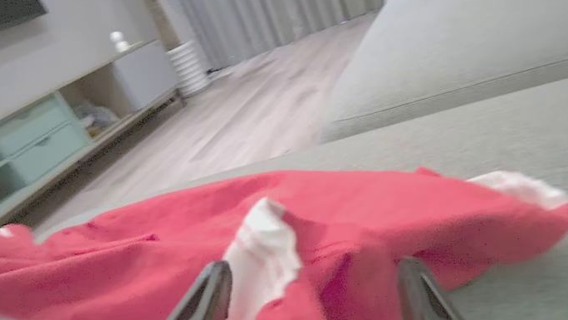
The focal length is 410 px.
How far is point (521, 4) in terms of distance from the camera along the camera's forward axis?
0.593 meters

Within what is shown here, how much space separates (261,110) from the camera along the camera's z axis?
2.230m

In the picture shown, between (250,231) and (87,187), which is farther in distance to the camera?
(87,187)

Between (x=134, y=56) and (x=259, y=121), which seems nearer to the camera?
(x=259, y=121)

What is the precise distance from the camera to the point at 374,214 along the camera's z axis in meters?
0.171

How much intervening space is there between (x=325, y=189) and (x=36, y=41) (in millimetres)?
3007

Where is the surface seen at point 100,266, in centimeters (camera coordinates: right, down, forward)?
(-8.4, 4.9, 18.7)

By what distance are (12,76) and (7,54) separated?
12.4cm

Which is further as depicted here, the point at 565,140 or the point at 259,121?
the point at 259,121

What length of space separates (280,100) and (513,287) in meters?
2.132

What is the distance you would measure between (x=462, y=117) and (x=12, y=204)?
2.145 metres

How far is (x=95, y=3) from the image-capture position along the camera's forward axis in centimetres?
318.6

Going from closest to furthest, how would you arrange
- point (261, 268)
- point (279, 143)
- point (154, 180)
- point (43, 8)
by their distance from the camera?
1. point (261, 268)
2. point (279, 143)
3. point (154, 180)
4. point (43, 8)

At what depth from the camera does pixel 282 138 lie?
171.0 cm

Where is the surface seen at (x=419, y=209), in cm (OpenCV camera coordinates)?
(5.4, 1.9, 16.0)

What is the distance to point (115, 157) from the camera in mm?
2709

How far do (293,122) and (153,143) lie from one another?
3.712ft

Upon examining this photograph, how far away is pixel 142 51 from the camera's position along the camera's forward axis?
294.1 centimetres

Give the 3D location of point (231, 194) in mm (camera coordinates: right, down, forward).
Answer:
(-32, 21, 253)

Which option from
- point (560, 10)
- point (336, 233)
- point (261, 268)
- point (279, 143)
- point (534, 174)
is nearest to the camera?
point (261, 268)

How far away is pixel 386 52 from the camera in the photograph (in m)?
0.675

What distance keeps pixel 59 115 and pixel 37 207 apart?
0.552 m

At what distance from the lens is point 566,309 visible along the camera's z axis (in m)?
0.136
